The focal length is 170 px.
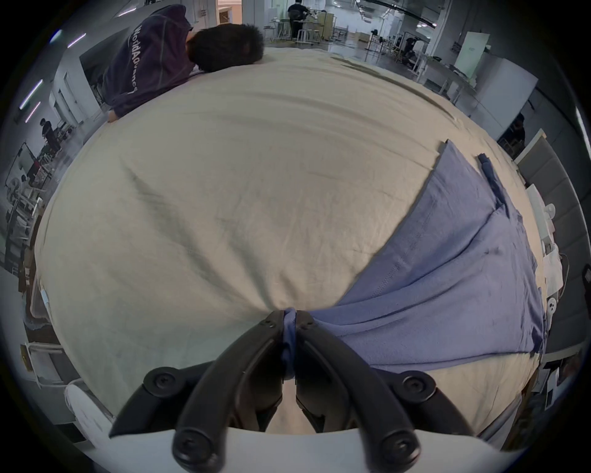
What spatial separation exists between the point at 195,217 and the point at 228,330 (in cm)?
9.3

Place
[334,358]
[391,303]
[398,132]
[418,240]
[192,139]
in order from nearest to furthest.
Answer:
1. [334,358]
2. [391,303]
3. [418,240]
4. [192,139]
5. [398,132]

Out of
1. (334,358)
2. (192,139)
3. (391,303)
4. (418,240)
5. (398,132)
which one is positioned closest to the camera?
(334,358)

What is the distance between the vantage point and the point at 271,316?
0.315ft

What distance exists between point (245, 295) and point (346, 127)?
0.221 meters

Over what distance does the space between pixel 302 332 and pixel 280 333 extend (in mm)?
12

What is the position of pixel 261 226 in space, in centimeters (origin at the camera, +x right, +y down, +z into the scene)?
(-2.6, -0.9, 13.1)

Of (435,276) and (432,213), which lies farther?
(432,213)

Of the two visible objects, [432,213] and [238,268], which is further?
[432,213]

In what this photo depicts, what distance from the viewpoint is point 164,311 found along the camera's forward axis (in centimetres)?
10.1

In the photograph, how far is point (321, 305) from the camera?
0.113m

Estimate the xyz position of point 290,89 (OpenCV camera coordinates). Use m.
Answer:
(-0.009, -0.257, 0.233)

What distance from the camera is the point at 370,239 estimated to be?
5.24 inches

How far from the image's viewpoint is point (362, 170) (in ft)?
0.531

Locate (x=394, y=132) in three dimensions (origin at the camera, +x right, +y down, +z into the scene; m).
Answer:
(0.147, -0.156, 0.202)

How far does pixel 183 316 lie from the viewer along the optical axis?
102mm

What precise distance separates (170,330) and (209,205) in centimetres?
10.6

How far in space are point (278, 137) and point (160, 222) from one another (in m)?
0.148

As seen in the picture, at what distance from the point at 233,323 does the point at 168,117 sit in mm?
330

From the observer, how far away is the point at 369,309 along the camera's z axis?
0.114 metres

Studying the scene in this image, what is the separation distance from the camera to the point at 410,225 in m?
0.141

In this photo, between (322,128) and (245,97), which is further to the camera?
(245,97)

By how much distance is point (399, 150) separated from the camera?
18.4 cm
